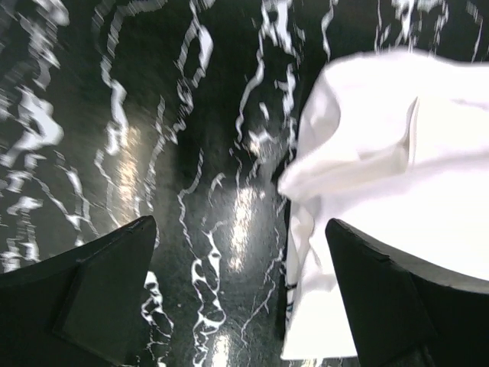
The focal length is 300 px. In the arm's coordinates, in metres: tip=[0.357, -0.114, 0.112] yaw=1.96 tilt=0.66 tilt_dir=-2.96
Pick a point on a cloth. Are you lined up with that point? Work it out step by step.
Cloth: at (391, 162)
Where the gripper would land, going straight down: (224, 184)
Error right in the image ≈ 0.130 m
Error up in the image ≈ 0.020 m
Image right, in the arm's axes = (cos(yaw), sin(yaw)) = (cos(1.96), sin(1.96)) = (-0.379, 0.925)
Image up, in the arm's axes = (-sin(yaw), cos(yaw)) = (-0.925, -0.379)
Move = error right · image right + error up · image up = 0.130 · (-0.379, 0.925) + 0.020 · (-0.925, -0.379) = (-0.068, 0.113) m
Target = tip + move = (0.357, -0.114) + (-0.068, 0.113) = (0.289, -0.001) m
Length of the move = √((-0.068)² + 0.113²) = 0.132 m
Lined up (within 0.02 m)? 0.132 ≥ 0.02, so no
